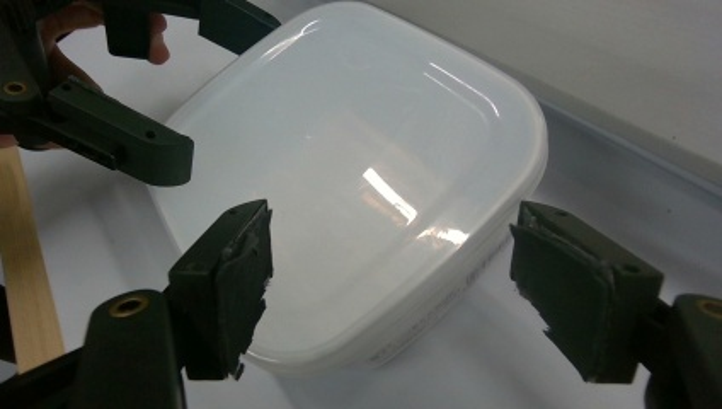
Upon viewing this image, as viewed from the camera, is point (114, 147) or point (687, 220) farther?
point (687, 220)

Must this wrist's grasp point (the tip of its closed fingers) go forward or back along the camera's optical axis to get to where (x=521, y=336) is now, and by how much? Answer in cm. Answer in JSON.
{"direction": "forward", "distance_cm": 2.4}

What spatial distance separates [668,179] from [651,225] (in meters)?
0.022

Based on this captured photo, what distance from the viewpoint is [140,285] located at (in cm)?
19.9

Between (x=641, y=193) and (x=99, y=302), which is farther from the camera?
(x=99, y=302)

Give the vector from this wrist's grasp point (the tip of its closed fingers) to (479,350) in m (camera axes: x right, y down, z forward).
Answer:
(0.036, 0.048, 0.026)

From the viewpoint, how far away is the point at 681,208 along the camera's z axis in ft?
0.459

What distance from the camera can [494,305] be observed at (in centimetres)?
14.4

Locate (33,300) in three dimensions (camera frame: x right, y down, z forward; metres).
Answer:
(-0.215, 0.063, 0.241)

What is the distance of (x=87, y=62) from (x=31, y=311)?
0.729 feet

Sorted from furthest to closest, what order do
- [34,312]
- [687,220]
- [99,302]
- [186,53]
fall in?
[186,53] → [34,312] → [99,302] → [687,220]

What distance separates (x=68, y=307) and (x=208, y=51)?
0.646 ft

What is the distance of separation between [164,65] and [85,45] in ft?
0.411

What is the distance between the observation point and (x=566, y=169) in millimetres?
160

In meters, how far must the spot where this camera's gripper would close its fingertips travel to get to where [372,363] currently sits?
0.066

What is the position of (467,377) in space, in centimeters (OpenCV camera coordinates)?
(3.9, 6.4, 13.6)

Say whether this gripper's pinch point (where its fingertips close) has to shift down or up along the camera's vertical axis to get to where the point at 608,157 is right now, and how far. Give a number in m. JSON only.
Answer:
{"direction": "up", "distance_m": 0.026}

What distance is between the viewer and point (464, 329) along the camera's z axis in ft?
0.471

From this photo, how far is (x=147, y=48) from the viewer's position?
172 millimetres

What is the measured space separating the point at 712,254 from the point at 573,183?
0.051 m

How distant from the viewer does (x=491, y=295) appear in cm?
14.6

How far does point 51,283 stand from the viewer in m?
0.218

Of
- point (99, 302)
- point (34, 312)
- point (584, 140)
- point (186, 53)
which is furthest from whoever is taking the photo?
point (186, 53)

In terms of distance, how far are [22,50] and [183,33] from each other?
0.702 ft

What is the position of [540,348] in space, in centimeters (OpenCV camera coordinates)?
(6.5, 5.2, 13.3)

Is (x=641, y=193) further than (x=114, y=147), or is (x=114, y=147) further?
(x=641, y=193)

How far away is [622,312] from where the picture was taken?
0.226 feet
